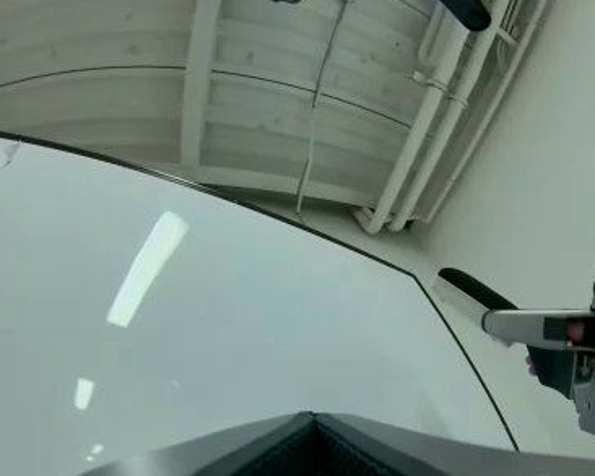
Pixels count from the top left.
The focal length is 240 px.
Which is farther from the spot the photo was taken from, the surface at [295, 199] or the surface at [408, 328]? The surface at [295, 199] is more distant.
The surface at [156, 117] or the surface at [134, 194], which one's closer? The surface at [134, 194] is closer to the camera.
Give me the range from the camera to the surface at [358, 244]. Estimated at 1.57 m.
Please tell me the depth of the surface at [498, 229] as seen from the camera. Roughly 1.27 m from the viewpoint.
From where this photo was taken, how far away is the surface at [251, 223]? The surface at [251, 223] sits about 0.43 m away.
